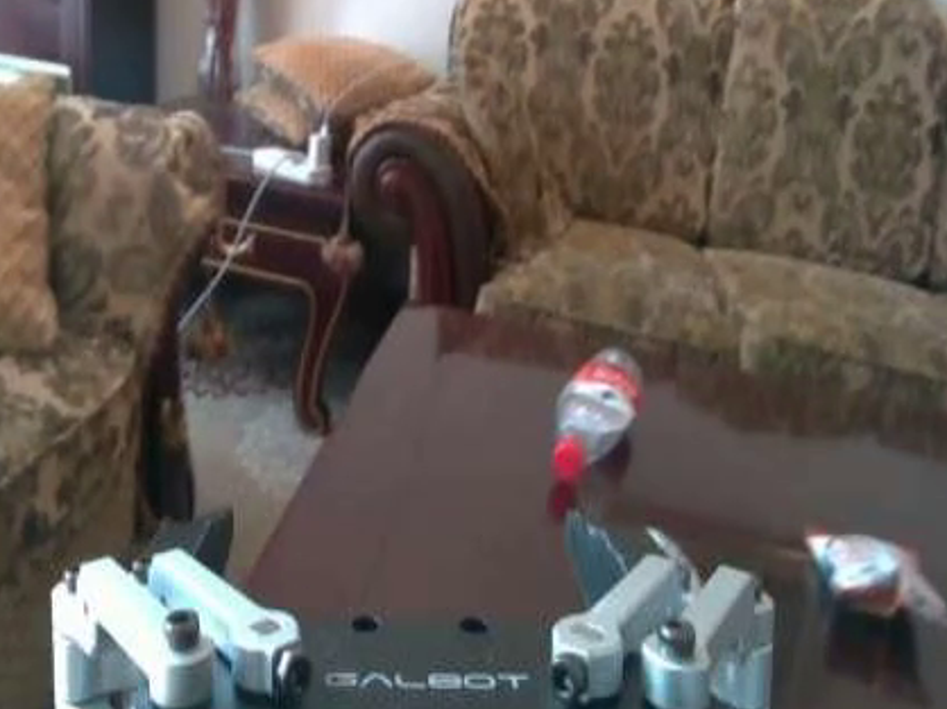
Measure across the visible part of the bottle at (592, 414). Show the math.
Actual size ≈ 8.0 cm
Opposite edges: (562, 392), (621, 436)
Size in pixels = √((621 − 562)² + (436 − 392)²) = 74 px
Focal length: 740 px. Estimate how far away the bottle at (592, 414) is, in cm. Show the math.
Distance = focal length × actual size ÷ size in pixels = 740 × 8.0 ÷ 74 = 80.0 cm
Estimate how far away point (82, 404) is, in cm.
98.5
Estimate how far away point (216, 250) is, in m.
1.83
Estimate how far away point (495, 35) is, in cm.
206.4
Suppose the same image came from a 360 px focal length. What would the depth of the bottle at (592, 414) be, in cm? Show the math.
Distance = focal length × actual size ÷ size in pixels = 360 × 8.0 ÷ 74 = 38.9 cm
